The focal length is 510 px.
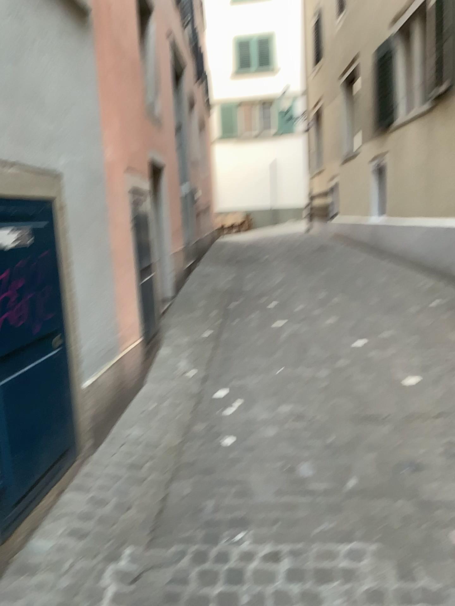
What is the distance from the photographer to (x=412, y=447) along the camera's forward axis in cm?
265

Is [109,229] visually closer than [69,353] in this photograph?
No

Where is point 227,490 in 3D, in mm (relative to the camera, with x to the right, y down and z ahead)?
(-4, 892, 2398)

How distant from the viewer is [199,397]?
3.43 m

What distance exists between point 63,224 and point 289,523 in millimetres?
1681

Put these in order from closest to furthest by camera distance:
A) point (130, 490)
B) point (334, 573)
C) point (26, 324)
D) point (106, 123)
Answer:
1. point (334, 573)
2. point (26, 324)
3. point (130, 490)
4. point (106, 123)

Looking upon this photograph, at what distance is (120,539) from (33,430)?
1.88ft

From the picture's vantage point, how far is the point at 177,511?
2264 mm

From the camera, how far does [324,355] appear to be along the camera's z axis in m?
4.09

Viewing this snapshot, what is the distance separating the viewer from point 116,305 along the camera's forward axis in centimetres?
310

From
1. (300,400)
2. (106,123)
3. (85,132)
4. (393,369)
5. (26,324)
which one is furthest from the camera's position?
(393,369)

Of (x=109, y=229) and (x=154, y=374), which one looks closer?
(x=109, y=229)

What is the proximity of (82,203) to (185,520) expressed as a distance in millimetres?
1637

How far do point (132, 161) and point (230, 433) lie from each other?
2.07 meters

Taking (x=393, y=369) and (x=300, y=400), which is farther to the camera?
(x=393, y=369)

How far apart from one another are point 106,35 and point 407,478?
2943 millimetres

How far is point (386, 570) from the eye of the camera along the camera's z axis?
1851mm

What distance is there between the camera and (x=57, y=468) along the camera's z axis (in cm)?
227

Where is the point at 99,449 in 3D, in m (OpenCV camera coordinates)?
(-0.68, 0.79, 2.69)

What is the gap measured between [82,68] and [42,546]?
230 centimetres

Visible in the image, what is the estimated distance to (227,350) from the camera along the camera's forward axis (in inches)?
172

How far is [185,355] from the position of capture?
4.25 m

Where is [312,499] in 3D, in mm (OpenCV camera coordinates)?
(380, 893, 2285)
